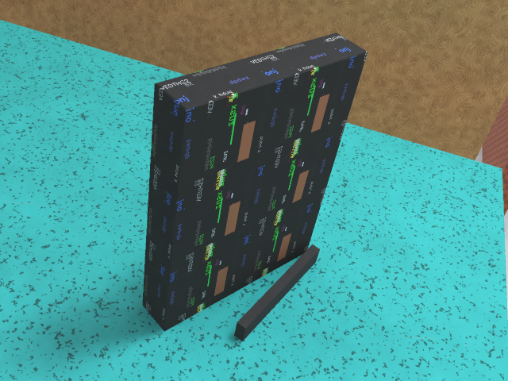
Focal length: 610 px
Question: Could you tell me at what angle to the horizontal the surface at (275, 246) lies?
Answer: 90 degrees

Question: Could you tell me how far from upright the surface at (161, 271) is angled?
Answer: 0 degrees

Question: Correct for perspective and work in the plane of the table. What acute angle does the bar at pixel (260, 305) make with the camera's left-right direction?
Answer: 55 degrees

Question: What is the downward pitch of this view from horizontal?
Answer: 40 degrees

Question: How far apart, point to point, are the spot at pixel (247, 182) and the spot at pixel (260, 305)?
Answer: 12 cm

